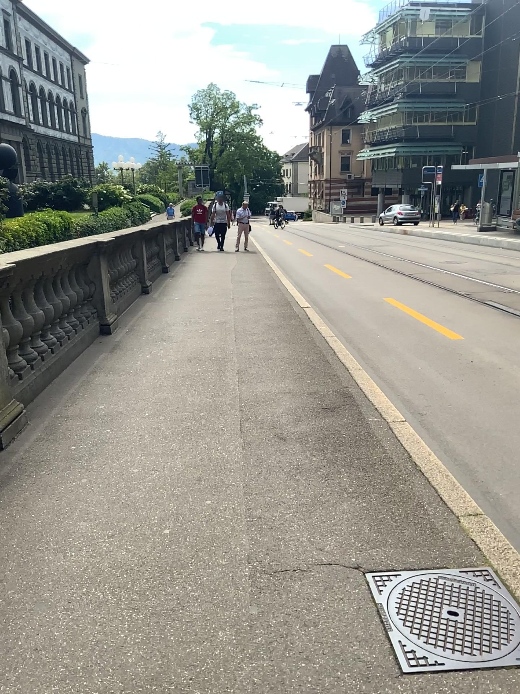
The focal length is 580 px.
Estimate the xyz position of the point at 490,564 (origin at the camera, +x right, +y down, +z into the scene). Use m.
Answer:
(0.96, 0.93, 2.38)

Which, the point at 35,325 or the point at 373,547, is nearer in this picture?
the point at 373,547

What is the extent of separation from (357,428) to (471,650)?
76.9 inches

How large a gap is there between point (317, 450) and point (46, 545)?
1.63 m

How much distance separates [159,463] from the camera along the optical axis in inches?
128

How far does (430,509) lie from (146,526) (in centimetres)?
137

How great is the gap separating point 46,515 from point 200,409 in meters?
1.55

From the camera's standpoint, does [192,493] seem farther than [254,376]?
No

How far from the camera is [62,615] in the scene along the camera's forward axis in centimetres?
205

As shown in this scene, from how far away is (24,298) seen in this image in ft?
14.0

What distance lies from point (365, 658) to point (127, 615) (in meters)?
0.84

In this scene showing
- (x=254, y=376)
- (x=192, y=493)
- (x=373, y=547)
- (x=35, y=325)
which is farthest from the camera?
(x=254, y=376)

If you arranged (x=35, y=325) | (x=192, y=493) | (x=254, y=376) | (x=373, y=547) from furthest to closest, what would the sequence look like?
(x=254, y=376)
(x=35, y=325)
(x=192, y=493)
(x=373, y=547)

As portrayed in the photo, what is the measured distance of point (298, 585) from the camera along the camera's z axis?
7.31ft

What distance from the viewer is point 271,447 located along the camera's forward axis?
3.51 m

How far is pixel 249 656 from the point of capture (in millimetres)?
1887

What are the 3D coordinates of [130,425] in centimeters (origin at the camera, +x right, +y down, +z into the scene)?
(-85, 57, 379)

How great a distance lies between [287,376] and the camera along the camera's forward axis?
484cm

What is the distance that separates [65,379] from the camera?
4.46m

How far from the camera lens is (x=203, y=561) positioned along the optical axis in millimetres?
2375

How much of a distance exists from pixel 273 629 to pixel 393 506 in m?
1.04

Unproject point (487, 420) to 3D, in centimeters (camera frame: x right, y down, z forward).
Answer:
(167, 59, 421)

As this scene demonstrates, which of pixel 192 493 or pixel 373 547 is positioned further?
pixel 192 493
